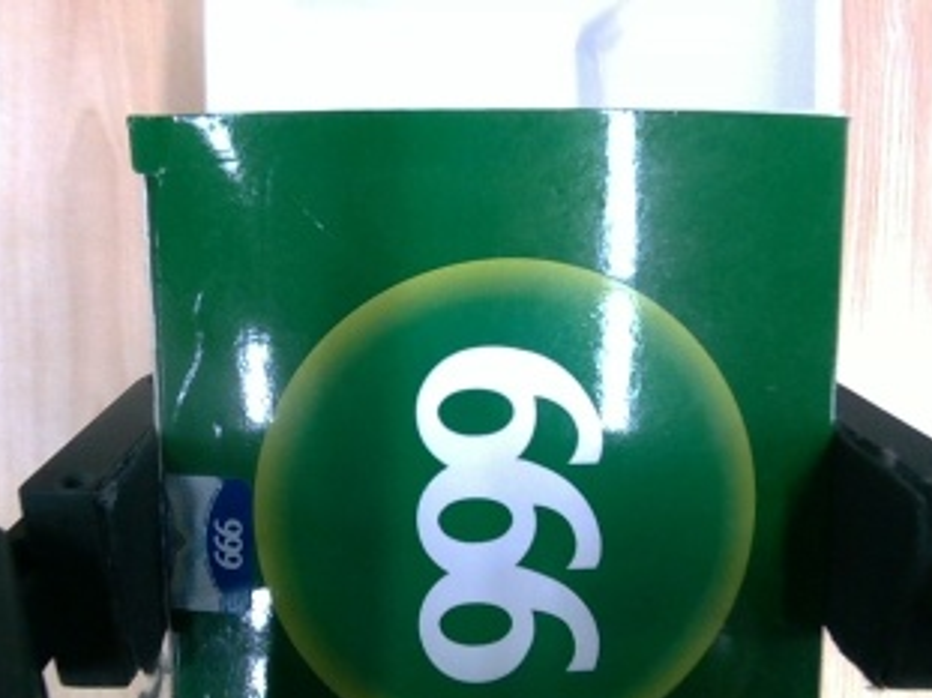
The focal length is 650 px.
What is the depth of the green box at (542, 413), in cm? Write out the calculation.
Physical size ≈ 6.8 cm
Opposite edges: (158, 412), (827, 415)
Size in the image = sqrt((827 - 158)^2 + (415 - 412)^2) = 669 px
Depth = focal length * physical size / size in the image = 650 * 6.8 / 669 = 6.6 cm
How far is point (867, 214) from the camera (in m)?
0.343
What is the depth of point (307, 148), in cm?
6.1
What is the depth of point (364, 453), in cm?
6.2
